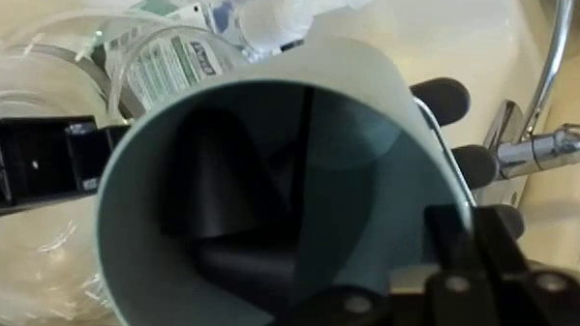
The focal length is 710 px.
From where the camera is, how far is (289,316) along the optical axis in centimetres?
11.7

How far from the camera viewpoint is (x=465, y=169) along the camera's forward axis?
0.563 metres

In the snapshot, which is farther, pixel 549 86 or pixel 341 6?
pixel 549 86

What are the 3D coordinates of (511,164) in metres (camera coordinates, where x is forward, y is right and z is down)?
(0.889, 0.283, 0.003)

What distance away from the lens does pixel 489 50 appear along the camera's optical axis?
991 millimetres

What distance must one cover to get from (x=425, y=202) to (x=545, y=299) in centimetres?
9.9

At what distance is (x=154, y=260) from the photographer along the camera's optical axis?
18.5cm

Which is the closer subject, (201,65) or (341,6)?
(341,6)

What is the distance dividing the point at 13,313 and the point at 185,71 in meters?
0.148

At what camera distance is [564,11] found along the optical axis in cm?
76.6

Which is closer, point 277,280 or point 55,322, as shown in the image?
point 277,280

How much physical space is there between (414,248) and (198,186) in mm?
67

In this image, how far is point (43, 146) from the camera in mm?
243

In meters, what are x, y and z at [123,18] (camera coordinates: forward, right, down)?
(0.391, -0.089, -0.078)

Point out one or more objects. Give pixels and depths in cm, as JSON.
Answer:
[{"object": "pump bottle", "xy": [187, 54], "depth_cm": 38.0}]

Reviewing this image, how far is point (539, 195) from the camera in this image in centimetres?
95.8

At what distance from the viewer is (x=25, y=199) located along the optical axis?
236mm

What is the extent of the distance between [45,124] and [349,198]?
104mm
